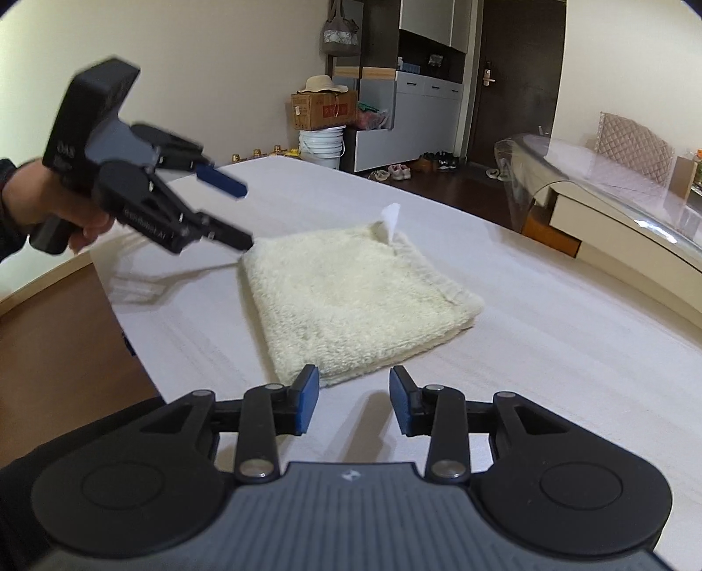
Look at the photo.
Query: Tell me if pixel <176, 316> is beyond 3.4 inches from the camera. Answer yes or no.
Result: Yes.
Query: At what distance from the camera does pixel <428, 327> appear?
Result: 7.7 inches.
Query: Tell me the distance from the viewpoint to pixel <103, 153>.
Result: 6.5 inches.
